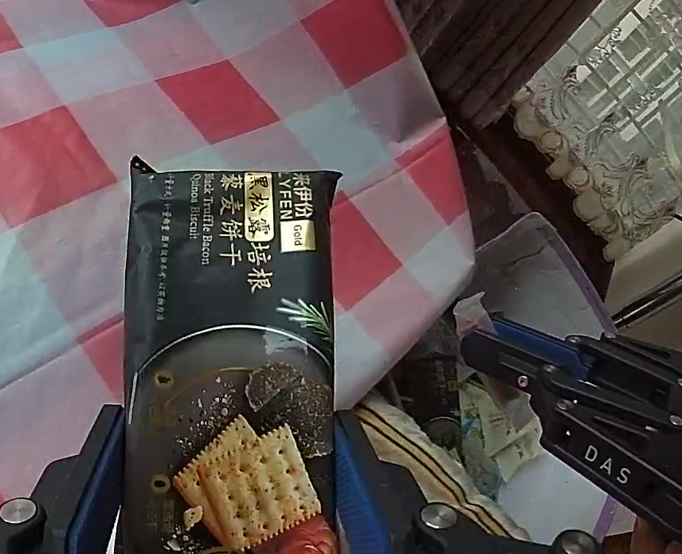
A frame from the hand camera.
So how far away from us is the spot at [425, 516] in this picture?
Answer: 3.1 in
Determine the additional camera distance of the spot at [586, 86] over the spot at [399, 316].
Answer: 47.4 in
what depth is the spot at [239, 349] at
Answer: 4.2 in
